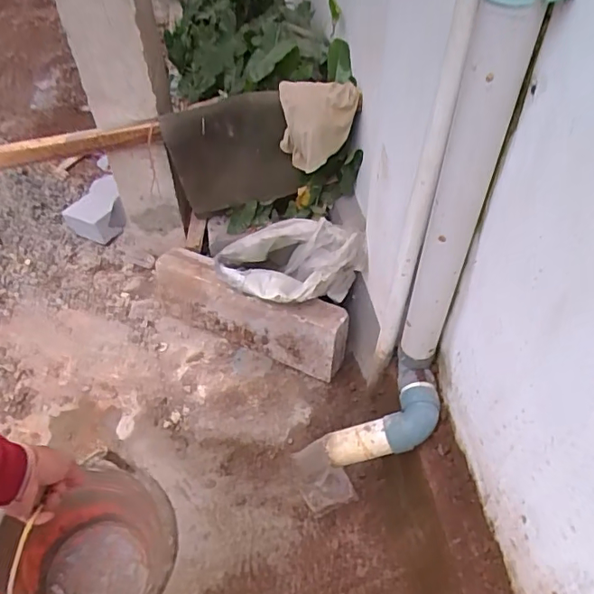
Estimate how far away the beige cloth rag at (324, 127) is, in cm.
149.8
